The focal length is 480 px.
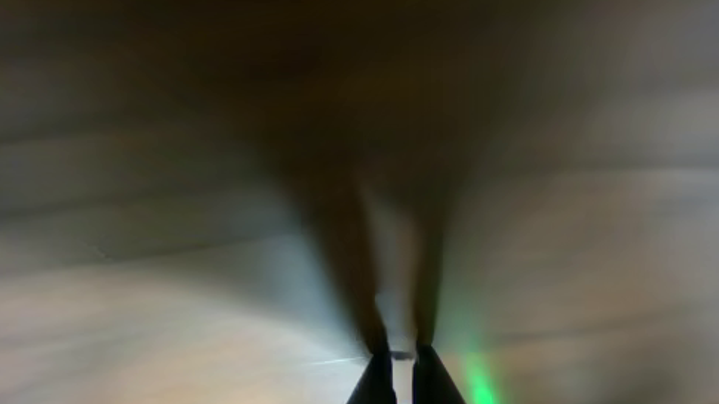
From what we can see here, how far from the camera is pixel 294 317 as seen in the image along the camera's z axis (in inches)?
3.07

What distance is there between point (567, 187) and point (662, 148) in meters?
0.01

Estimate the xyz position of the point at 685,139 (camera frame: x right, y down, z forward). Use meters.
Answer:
(0.042, -0.008, 0.059)

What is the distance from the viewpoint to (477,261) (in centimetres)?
7.3

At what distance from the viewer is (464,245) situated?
0.228 feet

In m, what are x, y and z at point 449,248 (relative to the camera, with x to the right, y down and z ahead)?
(0.013, 0.007, 0.070)

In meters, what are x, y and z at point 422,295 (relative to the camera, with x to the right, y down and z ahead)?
(0.011, 0.015, 0.078)

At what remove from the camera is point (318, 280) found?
72 millimetres

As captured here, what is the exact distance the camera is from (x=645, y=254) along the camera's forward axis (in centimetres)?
7.8

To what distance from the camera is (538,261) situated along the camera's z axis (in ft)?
0.24

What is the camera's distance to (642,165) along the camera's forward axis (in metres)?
0.06

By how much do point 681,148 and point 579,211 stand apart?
0.01 m

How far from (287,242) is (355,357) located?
0.04 meters

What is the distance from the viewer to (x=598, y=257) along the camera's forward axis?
0.08m

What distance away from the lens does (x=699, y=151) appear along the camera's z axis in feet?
0.20
